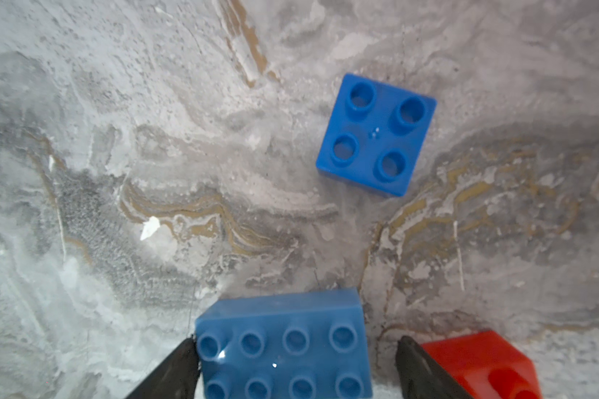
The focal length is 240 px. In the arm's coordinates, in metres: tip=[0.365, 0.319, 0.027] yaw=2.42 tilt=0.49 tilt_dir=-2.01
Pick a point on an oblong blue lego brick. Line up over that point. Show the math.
Oblong blue lego brick: pixel (311, 315)
Where the gripper would land: (300, 352)
Offset right in the image: about 0.005 m
Offset up in the image: about 0.018 m
Image right, in the arm's axes = (cos(yaw), sin(yaw)) = (cos(2.42), sin(2.42)) = (-0.751, 0.661)
Image up, in the arm's axes = (-sin(yaw), cos(yaw)) = (-0.661, -0.751)
Move = offset right * image right + offset up * image up = 0.005 * (-0.751, 0.661) + 0.018 * (-0.661, -0.751) = (-0.016, -0.010) m
New position = tip + move = (0.365, 0.319) + (-0.016, -0.010) = (0.349, 0.309) m
Length of the move = sqrt((-0.016)^2 + (-0.010)^2) = 0.019 m
Lined up to begin with (within 0.02 m)? 0.019 < 0.02, so yes
